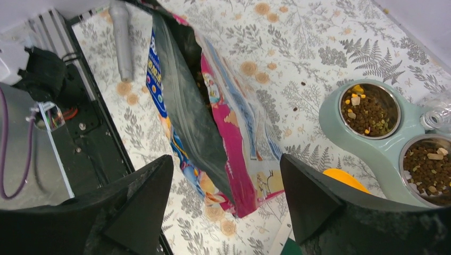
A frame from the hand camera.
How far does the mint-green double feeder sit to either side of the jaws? Right by 28.1 centimeters
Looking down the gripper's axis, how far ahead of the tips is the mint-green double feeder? 15.7 centimeters
